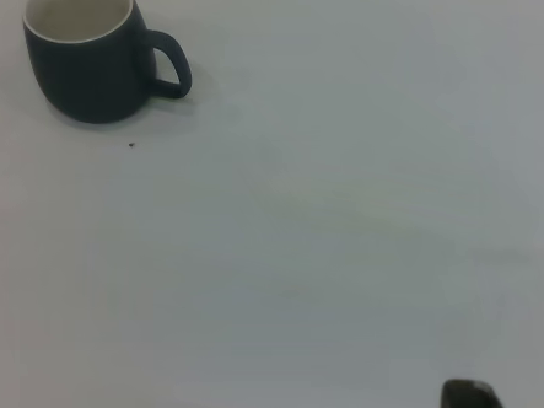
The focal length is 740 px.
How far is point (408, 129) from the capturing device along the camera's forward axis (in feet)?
1.917

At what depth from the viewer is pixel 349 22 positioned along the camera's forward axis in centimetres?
65.0

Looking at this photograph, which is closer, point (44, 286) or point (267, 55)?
point (44, 286)

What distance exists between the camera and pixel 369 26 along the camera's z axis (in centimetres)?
64.7

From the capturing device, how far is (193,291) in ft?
1.694

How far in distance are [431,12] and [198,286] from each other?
1.059 feet

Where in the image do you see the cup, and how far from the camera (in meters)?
(85, 49), 0.538 meters

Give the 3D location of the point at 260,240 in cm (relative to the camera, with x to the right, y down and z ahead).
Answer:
(-0.8, 2.6, 53.6)

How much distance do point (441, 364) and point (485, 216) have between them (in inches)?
4.74

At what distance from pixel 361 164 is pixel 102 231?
19.9 centimetres

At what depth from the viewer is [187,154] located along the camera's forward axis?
583 mm

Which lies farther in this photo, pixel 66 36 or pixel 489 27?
pixel 489 27

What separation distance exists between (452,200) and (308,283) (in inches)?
4.94

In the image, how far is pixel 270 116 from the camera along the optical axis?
599mm

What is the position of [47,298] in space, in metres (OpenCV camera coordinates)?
(-0.154, 0.065, 0.520)

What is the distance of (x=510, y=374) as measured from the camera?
1.543ft

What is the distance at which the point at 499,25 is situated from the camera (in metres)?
0.641

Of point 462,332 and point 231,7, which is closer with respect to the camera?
point 462,332
